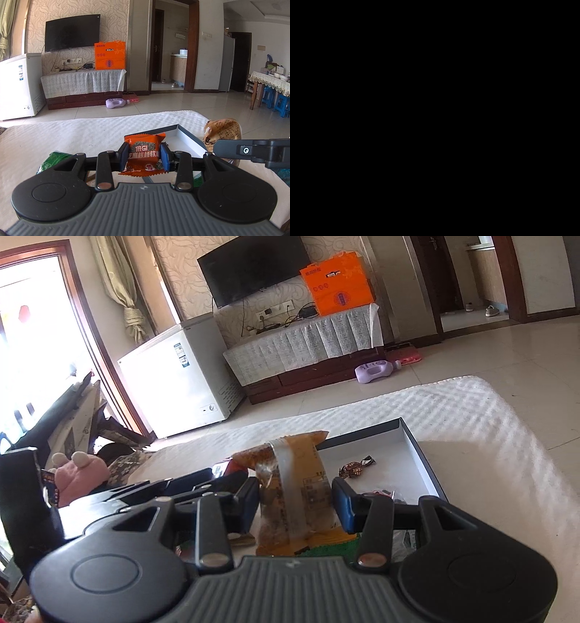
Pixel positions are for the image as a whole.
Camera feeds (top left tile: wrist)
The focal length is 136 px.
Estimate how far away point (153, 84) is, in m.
3.33
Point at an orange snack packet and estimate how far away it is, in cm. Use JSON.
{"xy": [144, 155], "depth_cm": 14.3}
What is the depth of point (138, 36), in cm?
200.6
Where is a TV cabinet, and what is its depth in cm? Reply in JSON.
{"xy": [82, 85], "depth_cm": 168.8}
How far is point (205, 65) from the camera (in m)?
2.66
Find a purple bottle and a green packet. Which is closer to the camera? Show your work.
Purple bottle: at (116, 103), depth: about 181.5 cm
Green packet: at (52, 160), depth: about 19.4 cm
Depths: 19.4 < 181.5
Closer: green packet
